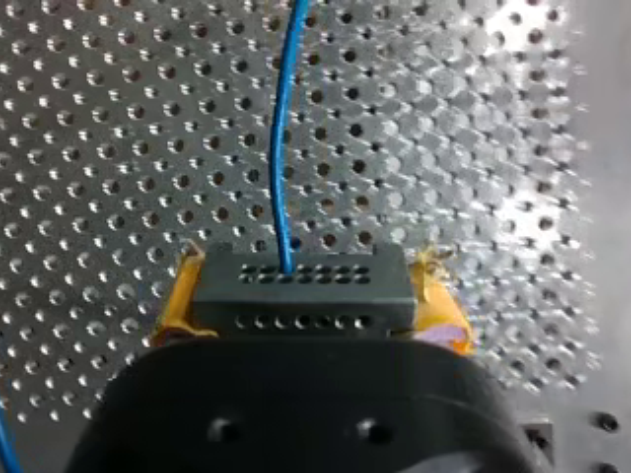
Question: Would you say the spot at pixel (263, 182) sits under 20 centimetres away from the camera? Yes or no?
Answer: No

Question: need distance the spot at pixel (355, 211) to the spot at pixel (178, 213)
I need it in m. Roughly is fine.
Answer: That's roughly 0.10 metres.

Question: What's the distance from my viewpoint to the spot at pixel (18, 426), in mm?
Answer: Depth: 348 millimetres.

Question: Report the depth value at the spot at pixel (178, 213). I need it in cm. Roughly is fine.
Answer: Around 33 centimetres.

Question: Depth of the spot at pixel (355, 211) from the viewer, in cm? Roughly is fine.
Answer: Depth: 33 centimetres.

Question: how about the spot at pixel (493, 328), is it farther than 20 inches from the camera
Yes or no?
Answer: No

